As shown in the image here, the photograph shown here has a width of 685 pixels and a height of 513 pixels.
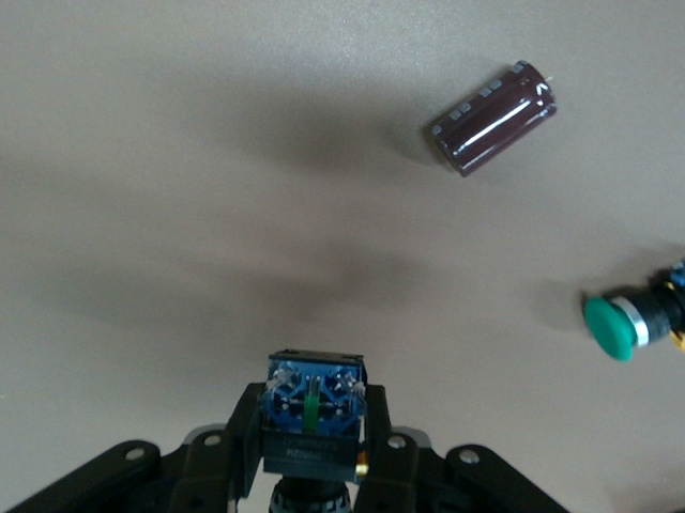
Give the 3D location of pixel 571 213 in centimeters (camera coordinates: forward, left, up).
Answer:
(23.1, -12.6, 2.5)

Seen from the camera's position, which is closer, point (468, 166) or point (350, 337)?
point (468, 166)

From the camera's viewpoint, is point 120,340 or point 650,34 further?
point 120,340

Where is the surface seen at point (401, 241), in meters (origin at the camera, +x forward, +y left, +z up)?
(0.242, -0.033, 0.010)

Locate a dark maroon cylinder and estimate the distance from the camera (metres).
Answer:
(495, 119), 0.188 metres

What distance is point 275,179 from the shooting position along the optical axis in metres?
0.230

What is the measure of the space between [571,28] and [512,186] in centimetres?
7.8

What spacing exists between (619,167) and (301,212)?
0.570 feet

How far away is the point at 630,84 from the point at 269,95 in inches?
7.12

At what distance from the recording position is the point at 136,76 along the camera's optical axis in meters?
0.212

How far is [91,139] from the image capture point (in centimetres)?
22.6

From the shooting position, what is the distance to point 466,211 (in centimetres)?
23.3

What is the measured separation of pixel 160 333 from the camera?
0.276 m

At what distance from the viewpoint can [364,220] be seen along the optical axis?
0.238 meters

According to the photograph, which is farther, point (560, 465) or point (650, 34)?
point (560, 465)

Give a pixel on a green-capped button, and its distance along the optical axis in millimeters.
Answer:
(615, 326), 230 millimeters

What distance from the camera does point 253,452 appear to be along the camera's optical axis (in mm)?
134

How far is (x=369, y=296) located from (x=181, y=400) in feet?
0.530

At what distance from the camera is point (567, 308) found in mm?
255
